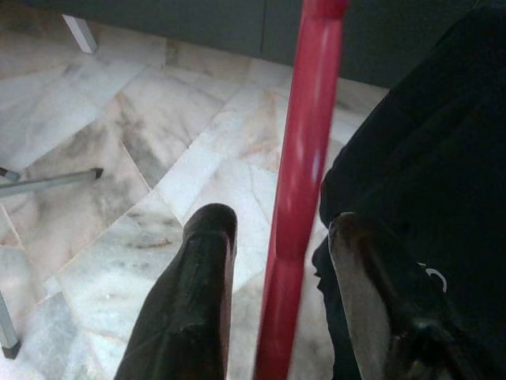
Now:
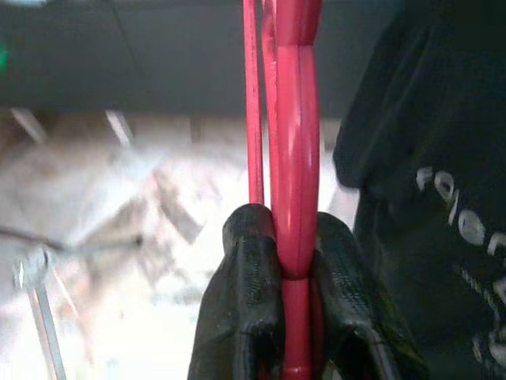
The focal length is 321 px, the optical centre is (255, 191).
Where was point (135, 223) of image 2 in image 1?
[92, 154]
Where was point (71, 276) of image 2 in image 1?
[17, 205]
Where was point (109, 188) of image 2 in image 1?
[64, 107]
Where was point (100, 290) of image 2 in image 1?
[49, 223]
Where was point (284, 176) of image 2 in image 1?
moved
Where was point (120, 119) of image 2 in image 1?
[81, 26]
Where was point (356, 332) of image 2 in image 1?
on the gripper
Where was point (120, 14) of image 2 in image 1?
out of view
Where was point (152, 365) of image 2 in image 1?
[99, 306]
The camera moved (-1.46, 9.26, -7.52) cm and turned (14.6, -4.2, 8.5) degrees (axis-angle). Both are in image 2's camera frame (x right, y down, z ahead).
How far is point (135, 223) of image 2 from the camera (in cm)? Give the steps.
In image 1: (92, 154)
Lens distortion: small
With the camera's turn undone = (92, 154) rotated by (-14.6, 4.2, -8.5) degrees = (121, 258)
Shift in y = 258 − 223 = 35 px
Pixels from centre = 258 − 191 = 67 px
Depth = (focal length × move down − pixels from centre × move ahead) ÷ shift = (321 × 9.26 − 67 × (-7.52)) ÷ 35 = (2972.46 − (-503.84)) ÷ 35 = 3476.3 ÷ 35 = 99.3 cm
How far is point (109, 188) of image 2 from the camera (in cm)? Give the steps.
In image 1: (64, 107)
Lens distortion: small
With the camera's turn undone = (64, 107) rotated by (-14.6, 4.2, -8.5) degrees = (95, 217)
Shift in y = 217 − 188 = 29 px
Pixels from centre = 217 − 191 = 26 px
Depth = (focal length × move down − pixels from centre × move ahead) ÷ shift = (321 × 9.26 − 26 × (-7.52)) ÷ 29 = (2972.46 − (-195.52)) ÷ 29 = 3167.98 ÷ 29 = 109.2 cm
